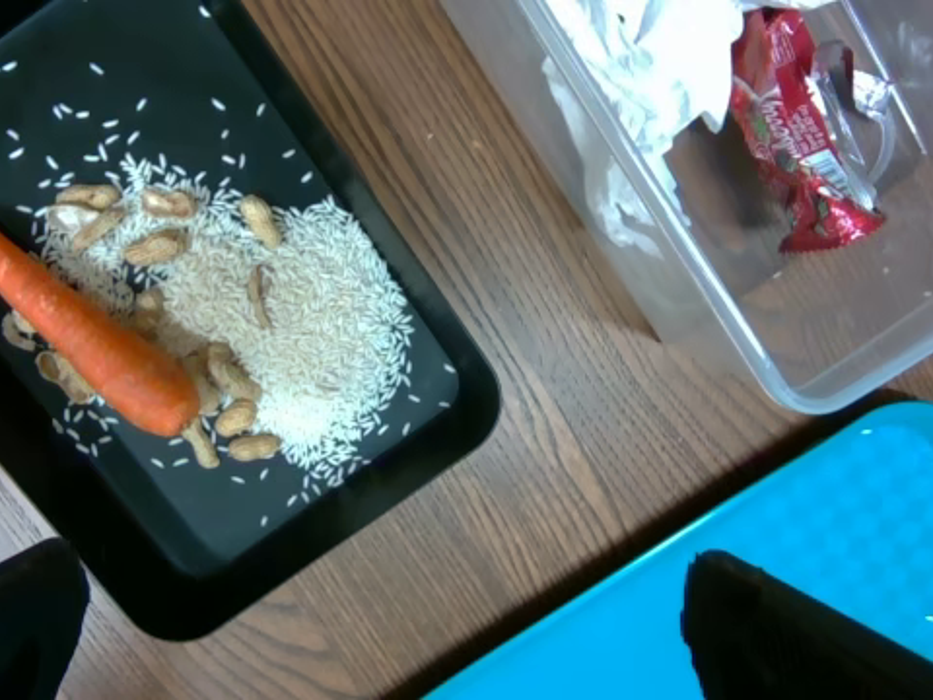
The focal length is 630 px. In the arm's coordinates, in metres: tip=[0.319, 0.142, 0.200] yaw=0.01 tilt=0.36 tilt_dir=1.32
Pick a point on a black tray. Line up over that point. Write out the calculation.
Black tray: pixel (179, 584)
Going straight down, the gripper lands at: (345, 377)
Offset right in the image ≈ -0.080 m
Offset up in the image ≈ -0.101 m
Image right, in the arm's axes = (cos(yaw), sin(yaw)) = (cos(0.01), sin(0.01)) = (1.000, 0.010)
Image up, in the arm's axes = (-sin(yaw), cos(yaw)) = (-0.010, 1.000)
Move = offset right × image right + offset up × image up = -0.080 × (1.000, 0.010) + (-0.101) × (-0.010, 1.000) = (-0.079, -0.102) m
Target = tip + move = (0.319, 0.142) + (-0.079, -0.102) = (0.240, 0.040) m
Length of the move = √((-0.079)² + (-0.102)²) = 0.129 m
Lined up already (within 0.02 m)? 0.129 ≥ 0.02, so no
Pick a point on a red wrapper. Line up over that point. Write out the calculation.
Red wrapper: pixel (827, 195)
Going straight down, the gripper lands at: (345, 377)
Offset right in the image ≈ 0.185 m
Offset up in the image ≈ 0.079 m
Image right, in the arm's axes = (cos(yaw), sin(yaw)) = (cos(0.01), sin(0.01)) = (1.000, 0.010)
Image up, in the arm's axes = (-sin(yaw), cos(yaw)) = (-0.010, 1.000)
Move = offset right × image right + offset up × image up = 0.185 × (1.000, 0.010) + 0.079 × (-0.010, 1.000) = (0.184, 0.081) m
Target = tip + move = (0.319, 0.142) + (0.184, 0.081) = (0.503, 0.223) m
Length of the move = √(0.184² + 0.081²) = 0.201 m
Lined up already (within 0.02 m)? 0.201 ≥ 0.02, so no
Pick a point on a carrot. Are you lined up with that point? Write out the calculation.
Carrot: pixel (140, 380)
Going straight down, the gripper lands at: (345, 377)
Offset right in the image ≈ -0.086 m
Offset up in the image ≈ 0.004 m
Image right, in the arm's axes = (cos(yaw), sin(yaw)) = (cos(0.01), sin(0.01)) = (1.000, 0.010)
Image up, in the arm's axes = (-sin(yaw), cos(yaw)) = (-0.010, 1.000)
Move = offset right × image right + offset up × image up = -0.086 × (1.000, 0.010) + 0.004 × (-0.010, 1.000) = (-0.086, 0.003) m
Target = tip + move = (0.319, 0.142) + (-0.086, 0.003) = (0.233, 0.145) m
Length of the move = √((-0.086)² + 0.003²) = 0.086 m
Lined up (within 0.02 m)? 0.086 ≥ 0.02, so no
